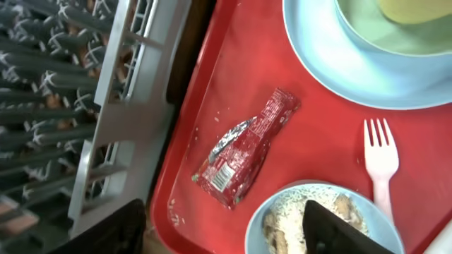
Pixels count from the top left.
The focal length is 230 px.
**Up or down from the gripper's aim in the wrist cam: how far to the light blue plate near (382, 80)?**
up: 1.0 in

**Quick one: in the hand's frame, is the red tray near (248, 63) up or down from the tool line, and how far?**
up: 1.3 in

**Forward gap along the approach axis between gripper tips and the light blue plate near (382, 80)?**
4.9 in

**Is the red tray positioned to the left or right of the gripper in this frame?**
right

**Left or right: where is the light blue plate near (382, 80) relative to the jaws?**
right

